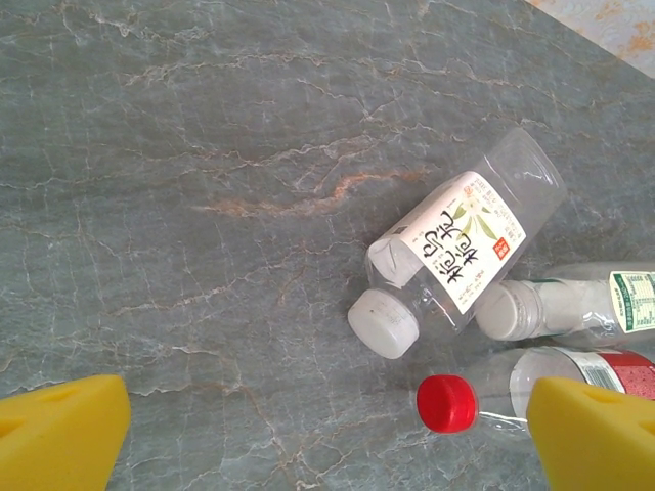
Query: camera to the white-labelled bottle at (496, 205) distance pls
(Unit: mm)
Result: 261
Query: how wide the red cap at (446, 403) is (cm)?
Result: 3
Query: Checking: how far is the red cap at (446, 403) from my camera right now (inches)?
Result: 9
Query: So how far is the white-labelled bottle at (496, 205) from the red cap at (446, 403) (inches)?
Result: 5
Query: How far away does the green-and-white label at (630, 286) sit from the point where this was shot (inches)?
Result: 11
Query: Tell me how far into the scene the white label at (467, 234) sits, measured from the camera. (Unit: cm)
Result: 25
